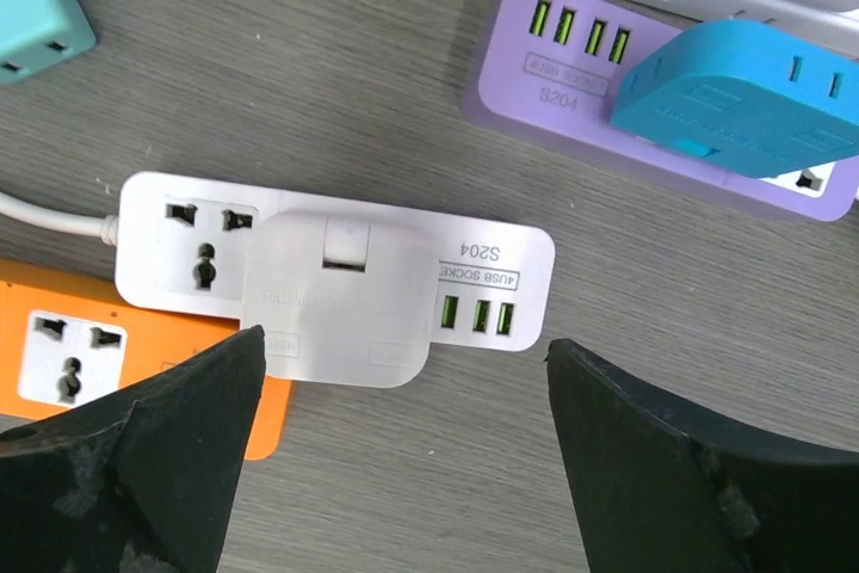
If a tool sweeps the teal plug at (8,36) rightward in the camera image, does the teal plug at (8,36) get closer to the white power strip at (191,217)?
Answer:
Yes
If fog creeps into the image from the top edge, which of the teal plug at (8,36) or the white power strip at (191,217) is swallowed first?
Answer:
The teal plug
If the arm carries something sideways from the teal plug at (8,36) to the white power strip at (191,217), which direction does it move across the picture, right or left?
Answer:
Right
